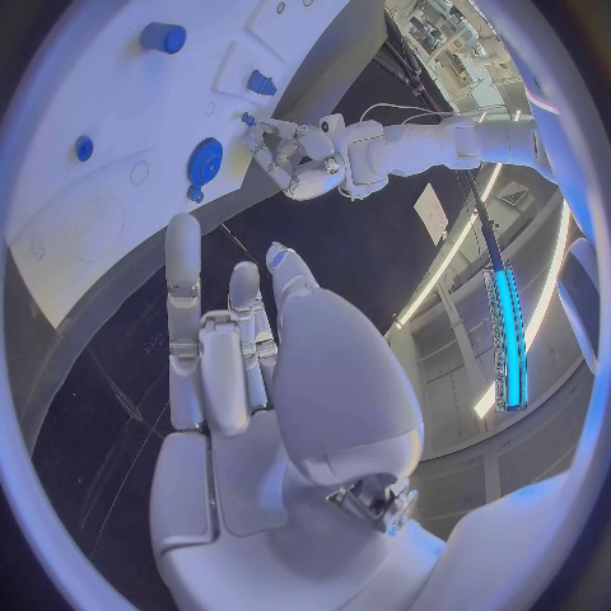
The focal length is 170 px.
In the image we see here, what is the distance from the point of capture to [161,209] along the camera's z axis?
0.578 ft

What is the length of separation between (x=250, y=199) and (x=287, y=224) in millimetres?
432

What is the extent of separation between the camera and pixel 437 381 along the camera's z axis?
193.7cm

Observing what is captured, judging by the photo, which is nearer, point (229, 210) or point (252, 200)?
point (229, 210)

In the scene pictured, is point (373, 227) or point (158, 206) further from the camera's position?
point (373, 227)

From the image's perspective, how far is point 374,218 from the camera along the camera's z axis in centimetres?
90.3

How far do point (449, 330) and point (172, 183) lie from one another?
296.9cm

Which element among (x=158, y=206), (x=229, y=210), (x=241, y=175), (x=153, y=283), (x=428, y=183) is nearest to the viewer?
(x=158, y=206)

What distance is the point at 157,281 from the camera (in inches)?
24.85

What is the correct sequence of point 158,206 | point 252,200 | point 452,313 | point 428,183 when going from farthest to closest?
1. point 452,313
2. point 428,183
3. point 252,200
4. point 158,206

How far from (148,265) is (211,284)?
626 mm

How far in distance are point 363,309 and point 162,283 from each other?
1.145m

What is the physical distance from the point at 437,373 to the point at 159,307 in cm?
310.3

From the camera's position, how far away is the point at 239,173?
12.49 inches

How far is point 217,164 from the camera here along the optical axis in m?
0.202

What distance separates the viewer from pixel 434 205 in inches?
33.61

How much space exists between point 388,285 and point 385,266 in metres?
0.109

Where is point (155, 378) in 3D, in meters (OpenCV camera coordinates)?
(-0.594, 0.246, 0.537)

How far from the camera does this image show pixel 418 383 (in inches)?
82.86

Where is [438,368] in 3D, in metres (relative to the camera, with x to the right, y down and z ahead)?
(2.066, 0.757, 1.972)

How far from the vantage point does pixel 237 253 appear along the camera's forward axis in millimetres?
953

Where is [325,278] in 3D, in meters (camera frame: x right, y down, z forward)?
(0.156, -0.128, 1.010)

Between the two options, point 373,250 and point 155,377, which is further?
point 373,250
